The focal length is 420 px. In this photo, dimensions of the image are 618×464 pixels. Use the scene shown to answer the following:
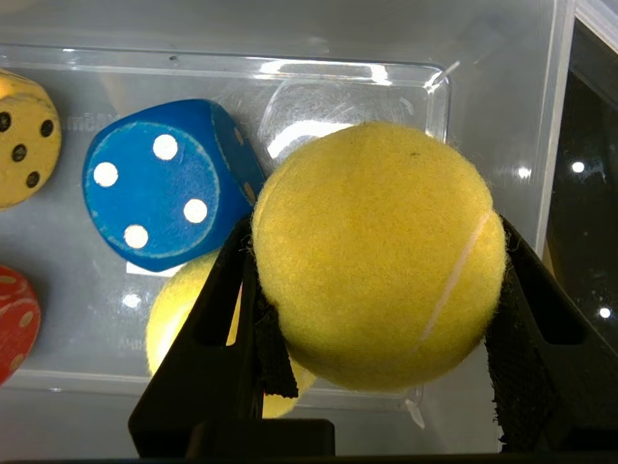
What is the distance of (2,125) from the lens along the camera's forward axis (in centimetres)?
15.5

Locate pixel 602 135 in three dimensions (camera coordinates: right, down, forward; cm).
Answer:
(12.8, -4.2, 17.7)

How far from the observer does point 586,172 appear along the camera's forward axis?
0.593 feet

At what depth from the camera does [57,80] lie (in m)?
0.184

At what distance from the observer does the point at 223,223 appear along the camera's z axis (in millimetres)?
148

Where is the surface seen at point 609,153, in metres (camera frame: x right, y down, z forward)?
(0.133, -0.035, 0.178)

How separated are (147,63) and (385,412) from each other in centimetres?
19.1

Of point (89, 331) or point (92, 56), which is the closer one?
point (92, 56)

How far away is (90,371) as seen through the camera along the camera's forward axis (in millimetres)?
211

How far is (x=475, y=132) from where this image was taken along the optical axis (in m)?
0.154

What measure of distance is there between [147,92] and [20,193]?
0.212 feet

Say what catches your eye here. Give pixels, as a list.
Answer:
- tennis ball (377, 254)

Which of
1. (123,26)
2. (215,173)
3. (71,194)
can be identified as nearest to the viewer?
(215,173)

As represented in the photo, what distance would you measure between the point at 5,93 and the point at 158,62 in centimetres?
5.6

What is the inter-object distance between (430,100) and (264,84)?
7.0cm

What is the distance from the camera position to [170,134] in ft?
0.468

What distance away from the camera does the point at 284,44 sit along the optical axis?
0.170 metres

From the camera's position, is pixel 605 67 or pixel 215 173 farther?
pixel 605 67
